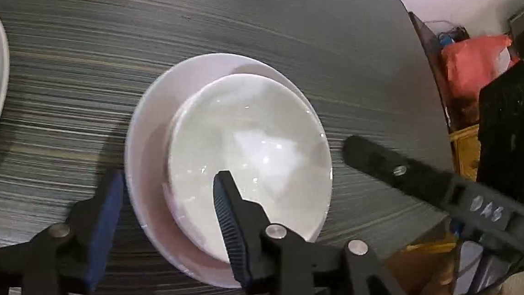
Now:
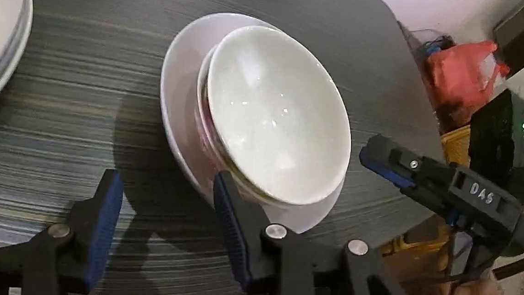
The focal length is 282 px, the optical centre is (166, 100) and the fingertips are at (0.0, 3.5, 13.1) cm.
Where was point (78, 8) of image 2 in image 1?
[60, 44]
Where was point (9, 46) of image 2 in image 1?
out of view
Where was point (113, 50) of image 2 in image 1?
[94, 90]
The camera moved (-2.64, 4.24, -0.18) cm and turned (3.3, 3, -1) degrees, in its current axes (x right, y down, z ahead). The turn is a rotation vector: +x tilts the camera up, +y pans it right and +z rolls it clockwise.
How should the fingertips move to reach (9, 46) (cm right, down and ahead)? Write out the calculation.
Match in image 1: out of view, so can't triangulate
Depth by eye ≈ 13.9 cm
Right of the camera ≈ -8.9 cm
Down from the camera ≈ -3.1 cm
From the fingertips = (right, down, depth) − fingertips = (-8.9, -3.1, 13.9) − (0.0, 3.5, 13.1) = (-8.9, -6.6, 0.8) cm
Is that point where the fingertips would close? no
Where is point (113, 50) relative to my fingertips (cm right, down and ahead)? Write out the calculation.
Match in image 1: (94, 90)
Lens distortion: small
Without the rotation = (94, 90) rotated by (-3.3, -3, 1) degrees = (78, 105)
Disparity in y = 105 − 50 = 55 px
Pixels from centre = 105 − 100 = 5 px
Depth = (focal length × move down − pixels from centre × move ahead) ÷ disparity = (282 × 4.24 − 5 × (-0.18)) ÷ 55 = (1195.68 − (-0.9)) ÷ 55 = 1196.58 ÷ 55 = 21.8 cm
Right of the camera ≈ -4.2 cm
Down from the camera ≈ -4.0 cm
From the fingertips = (right, down, depth) − fingertips = (-4.2, -4.0, 21.8) − (0.0, 3.5, 13.1) = (-4.2, -7.5, 8.7) cm
Is that point where the fingertips would close? no
